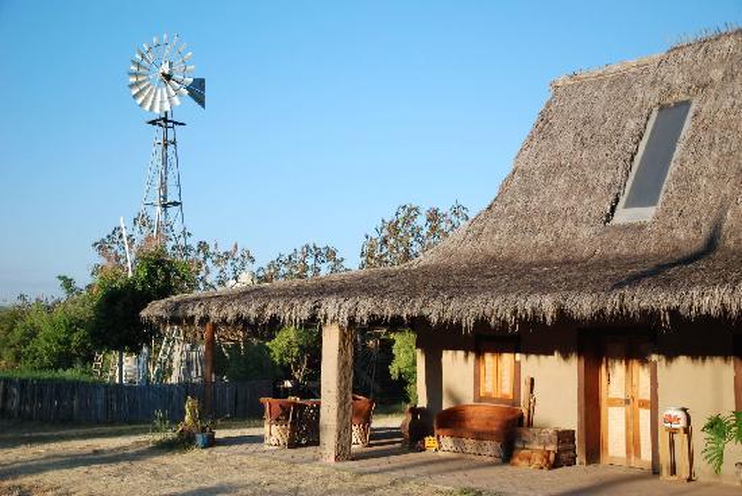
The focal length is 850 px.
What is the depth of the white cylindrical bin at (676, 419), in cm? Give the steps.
Edges: (661, 418), (690, 418)
Actual size ~ 33.3 cm
Apparent size = 690 - 661 = 29 px
Depth = focal length * actual size / apparent size = 850 * 33.3 / 29 = 976.0 cm
